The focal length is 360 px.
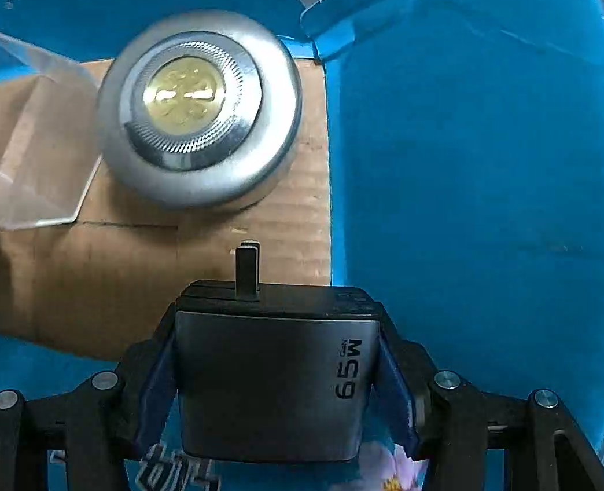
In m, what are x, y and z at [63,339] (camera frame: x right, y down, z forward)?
(-0.119, 0.050, 0.147)

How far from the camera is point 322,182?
15.1 centimetres

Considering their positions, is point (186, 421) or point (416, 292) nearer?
point (186, 421)

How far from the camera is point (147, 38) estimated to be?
0.091 meters

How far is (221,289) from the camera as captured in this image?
10.8 cm

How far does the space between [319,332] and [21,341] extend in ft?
0.544

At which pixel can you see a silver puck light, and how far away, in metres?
[199,114], 0.094 metres

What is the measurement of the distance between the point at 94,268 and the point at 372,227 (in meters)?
0.128

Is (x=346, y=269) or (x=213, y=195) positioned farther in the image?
(x=346, y=269)

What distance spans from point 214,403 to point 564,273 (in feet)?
0.324

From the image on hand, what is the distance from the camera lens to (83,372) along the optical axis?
14.0 cm

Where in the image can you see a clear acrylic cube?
(29, 149)

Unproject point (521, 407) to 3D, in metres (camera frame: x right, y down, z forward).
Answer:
(0.054, 0.040, 0.068)

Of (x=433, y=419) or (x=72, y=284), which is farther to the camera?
(x=72, y=284)

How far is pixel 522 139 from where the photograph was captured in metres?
0.081

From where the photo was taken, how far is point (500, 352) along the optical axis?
90 mm

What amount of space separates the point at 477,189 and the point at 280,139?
2.40 inches

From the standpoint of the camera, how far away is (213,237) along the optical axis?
151 millimetres

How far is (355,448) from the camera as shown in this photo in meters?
0.092
